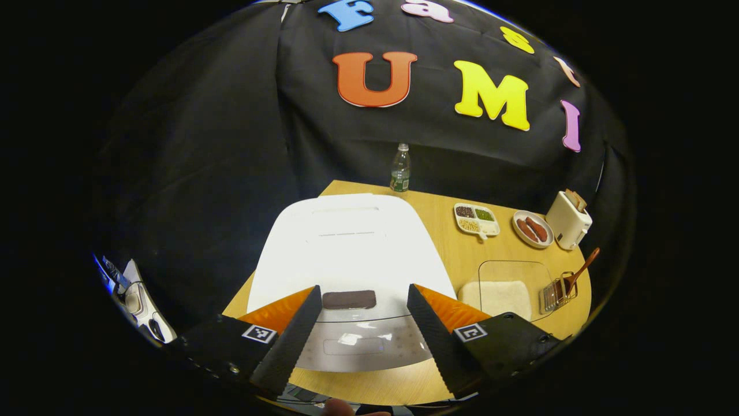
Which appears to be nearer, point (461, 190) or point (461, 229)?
point (461, 229)

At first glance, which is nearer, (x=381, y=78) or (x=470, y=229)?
(x=470, y=229)

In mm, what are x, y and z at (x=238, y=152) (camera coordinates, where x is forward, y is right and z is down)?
(508, -463, -227)

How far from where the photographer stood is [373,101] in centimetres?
54.9

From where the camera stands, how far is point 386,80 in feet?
1.629

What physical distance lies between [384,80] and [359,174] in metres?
0.424

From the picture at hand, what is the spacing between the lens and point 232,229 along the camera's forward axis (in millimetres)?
572

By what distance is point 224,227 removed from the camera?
1.771 feet

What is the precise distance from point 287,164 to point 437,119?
62.3 centimetres

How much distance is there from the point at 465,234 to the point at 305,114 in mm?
728

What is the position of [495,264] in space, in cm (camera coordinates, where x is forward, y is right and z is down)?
(34.2, 30.2, 15.0)

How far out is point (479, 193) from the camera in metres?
0.655

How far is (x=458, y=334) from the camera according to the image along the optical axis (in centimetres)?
6.4

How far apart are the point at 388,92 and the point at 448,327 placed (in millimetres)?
697

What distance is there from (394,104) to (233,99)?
22.63 inches

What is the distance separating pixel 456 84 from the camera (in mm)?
444

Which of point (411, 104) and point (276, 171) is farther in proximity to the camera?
point (276, 171)

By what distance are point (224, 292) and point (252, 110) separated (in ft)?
2.864

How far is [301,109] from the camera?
589mm

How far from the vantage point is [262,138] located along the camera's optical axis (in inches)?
22.30

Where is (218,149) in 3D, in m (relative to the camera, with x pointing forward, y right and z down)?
(0.436, -0.507, -0.224)
